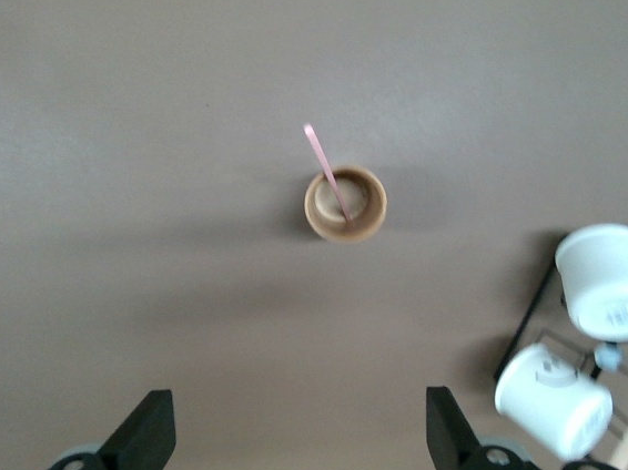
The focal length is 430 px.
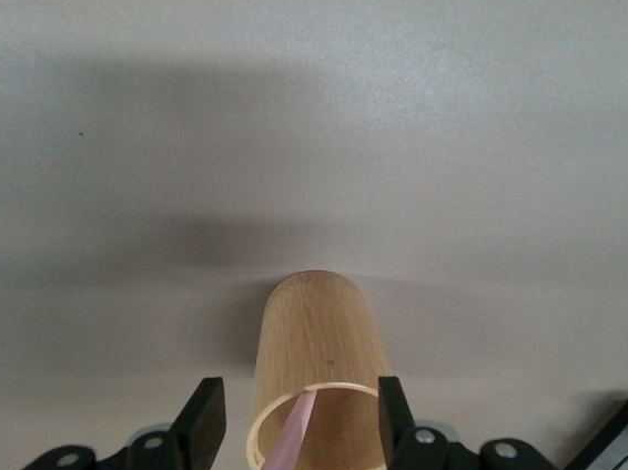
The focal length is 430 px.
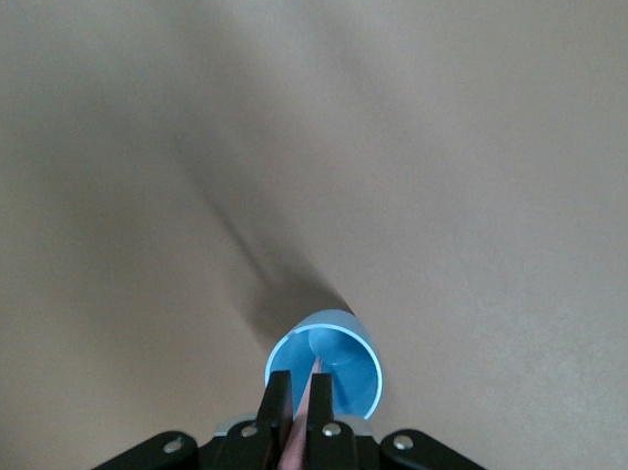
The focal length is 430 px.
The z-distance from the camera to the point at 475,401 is 372 mm.
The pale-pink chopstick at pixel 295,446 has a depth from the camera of 126 mm.
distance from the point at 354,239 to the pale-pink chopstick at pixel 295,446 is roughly 263 mm
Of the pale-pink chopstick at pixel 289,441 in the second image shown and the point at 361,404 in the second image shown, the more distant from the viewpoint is the point at 361,404 in the second image shown.
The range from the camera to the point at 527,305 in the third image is 362 mm.
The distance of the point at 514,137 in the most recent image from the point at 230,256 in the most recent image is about 268 mm.
